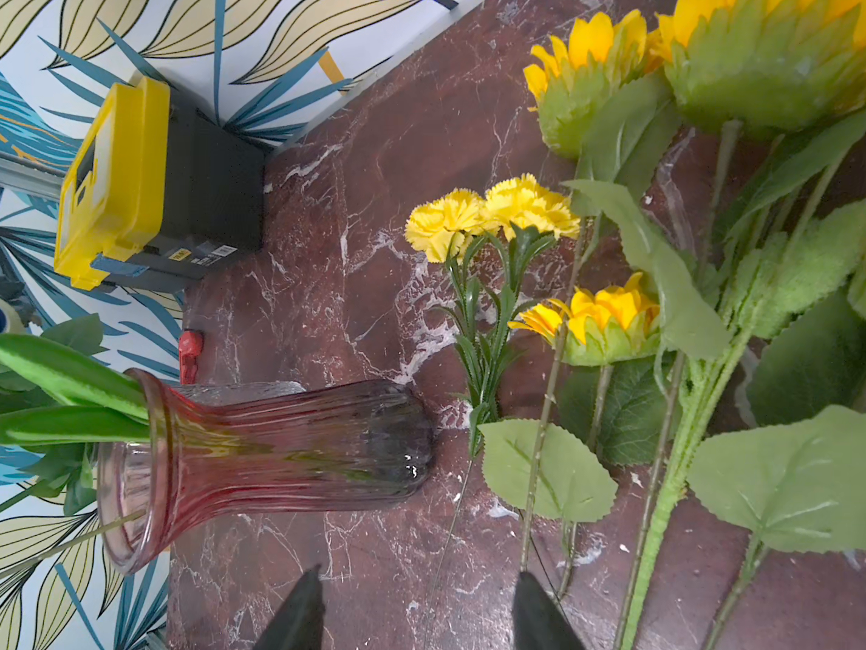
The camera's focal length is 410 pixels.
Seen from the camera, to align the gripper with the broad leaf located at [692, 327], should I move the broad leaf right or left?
Left
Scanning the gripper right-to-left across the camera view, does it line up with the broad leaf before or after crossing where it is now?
Before
